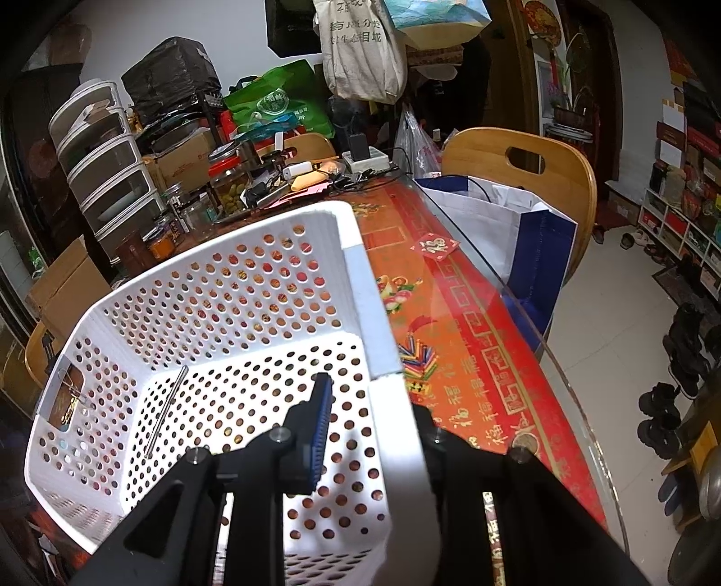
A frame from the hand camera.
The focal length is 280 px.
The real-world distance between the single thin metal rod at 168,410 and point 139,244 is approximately 0.505 m.
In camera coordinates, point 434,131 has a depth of 0.666 m.
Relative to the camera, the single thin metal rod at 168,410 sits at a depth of 0.224 m.
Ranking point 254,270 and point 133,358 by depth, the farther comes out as point 133,358.
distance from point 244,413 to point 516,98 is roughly 2.208 m
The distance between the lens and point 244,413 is 0.209 m.
